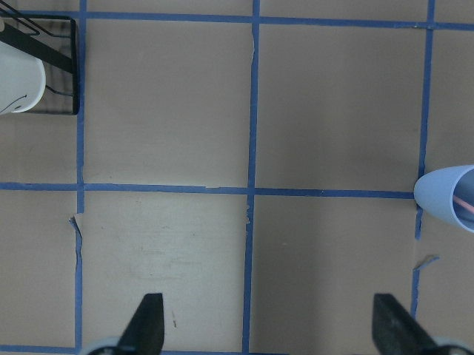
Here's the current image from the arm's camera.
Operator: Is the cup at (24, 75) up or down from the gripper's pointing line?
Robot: Up
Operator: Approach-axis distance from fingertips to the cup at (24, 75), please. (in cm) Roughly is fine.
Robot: Around 22 centimetres
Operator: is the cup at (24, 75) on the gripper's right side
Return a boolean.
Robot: False
